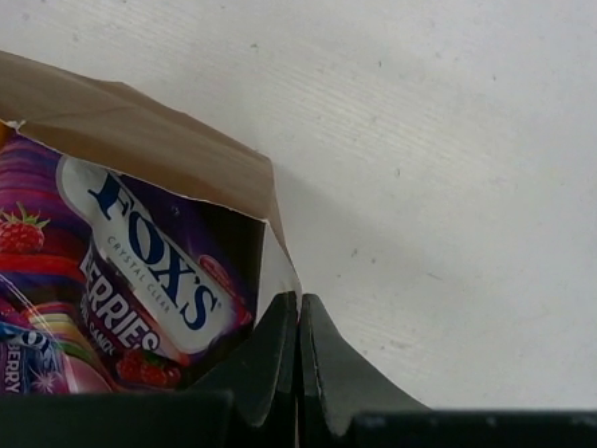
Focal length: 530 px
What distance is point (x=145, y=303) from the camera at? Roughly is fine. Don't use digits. One hundred eighty-three millimetres.
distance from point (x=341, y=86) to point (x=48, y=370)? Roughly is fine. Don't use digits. Two hundred seventy-four millimetres.
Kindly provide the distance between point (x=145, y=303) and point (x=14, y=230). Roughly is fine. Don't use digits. Forty-eight millimetres.
